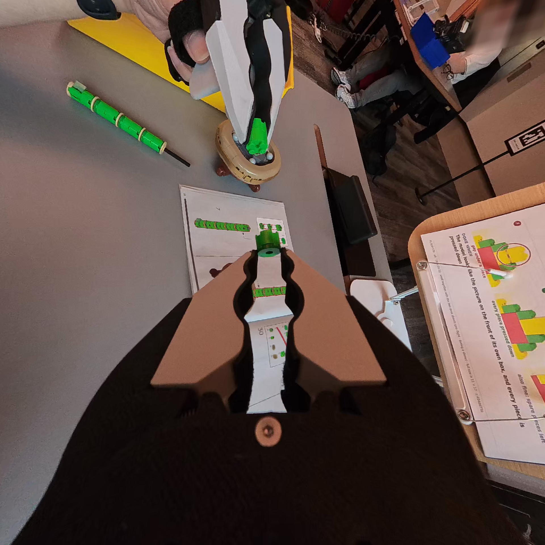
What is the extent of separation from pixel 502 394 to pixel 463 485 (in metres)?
0.337

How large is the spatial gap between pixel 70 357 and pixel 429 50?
237.1cm

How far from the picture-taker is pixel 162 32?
203mm

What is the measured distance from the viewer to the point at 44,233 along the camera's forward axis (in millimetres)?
215

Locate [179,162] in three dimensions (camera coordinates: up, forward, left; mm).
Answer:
(152, 316, 128)

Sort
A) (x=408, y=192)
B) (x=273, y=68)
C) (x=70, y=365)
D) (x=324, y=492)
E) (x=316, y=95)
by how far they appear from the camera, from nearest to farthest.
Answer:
(x=324, y=492) < (x=273, y=68) < (x=70, y=365) < (x=316, y=95) < (x=408, y=192)

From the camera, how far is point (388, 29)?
5.899 feet

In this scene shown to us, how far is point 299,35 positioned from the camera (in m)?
2.201

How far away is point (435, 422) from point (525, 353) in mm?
336

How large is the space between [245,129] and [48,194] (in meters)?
0.214

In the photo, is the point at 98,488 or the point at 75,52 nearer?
the point at 98,488

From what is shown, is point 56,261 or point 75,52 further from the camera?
point 75,52

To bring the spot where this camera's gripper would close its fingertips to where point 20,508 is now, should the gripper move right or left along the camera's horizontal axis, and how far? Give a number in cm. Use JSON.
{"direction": "left", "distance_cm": 18.0}

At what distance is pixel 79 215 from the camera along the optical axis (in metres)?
0.235

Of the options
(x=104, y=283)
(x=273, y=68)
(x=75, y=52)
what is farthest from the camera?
(x=75, y=52)

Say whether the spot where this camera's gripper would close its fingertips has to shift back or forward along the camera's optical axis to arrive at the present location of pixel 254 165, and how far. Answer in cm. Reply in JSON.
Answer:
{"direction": "forward", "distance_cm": 16.6}

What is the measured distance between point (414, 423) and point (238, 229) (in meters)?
0.314

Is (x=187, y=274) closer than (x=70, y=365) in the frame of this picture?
No

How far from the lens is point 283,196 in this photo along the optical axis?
41.3 cm

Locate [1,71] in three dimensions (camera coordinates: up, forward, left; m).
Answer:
(0.204, 0.232, 0.275)

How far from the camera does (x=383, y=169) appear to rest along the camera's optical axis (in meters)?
2.224

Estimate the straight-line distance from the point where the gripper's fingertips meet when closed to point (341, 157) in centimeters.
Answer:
52.6

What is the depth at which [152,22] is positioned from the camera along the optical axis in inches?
7.78

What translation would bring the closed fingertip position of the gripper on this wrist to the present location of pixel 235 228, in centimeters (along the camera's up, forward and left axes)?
(5.1, 18.3, 5.3)

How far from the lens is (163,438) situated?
4.9 cm

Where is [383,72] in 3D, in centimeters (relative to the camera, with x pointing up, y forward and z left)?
(194.3, 222.5, -108.1)

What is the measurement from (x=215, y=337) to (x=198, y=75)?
0.200m
